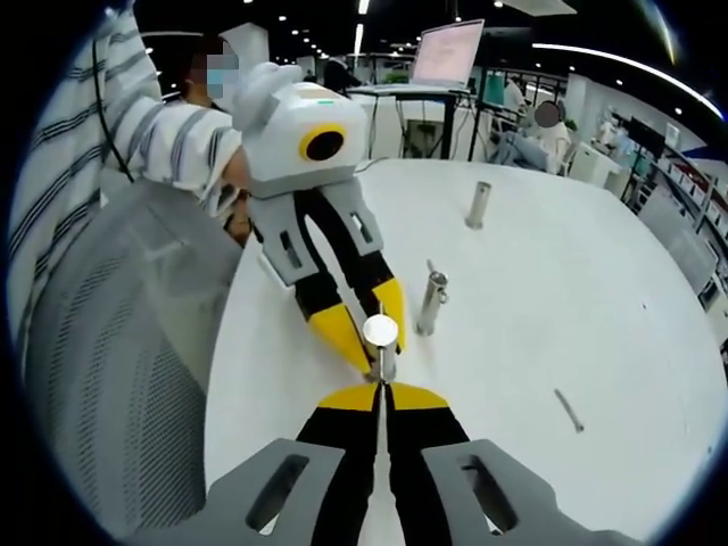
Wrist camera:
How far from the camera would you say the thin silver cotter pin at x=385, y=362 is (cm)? 13.6 centimetres
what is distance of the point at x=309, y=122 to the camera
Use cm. 9.9 centimetres
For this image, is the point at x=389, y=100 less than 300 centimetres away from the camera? Yes
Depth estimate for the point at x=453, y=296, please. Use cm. 22.8 centimetres
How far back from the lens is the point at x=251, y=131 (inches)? 4.2 inches
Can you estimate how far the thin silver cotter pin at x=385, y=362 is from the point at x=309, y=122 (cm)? 13.8 centimetres
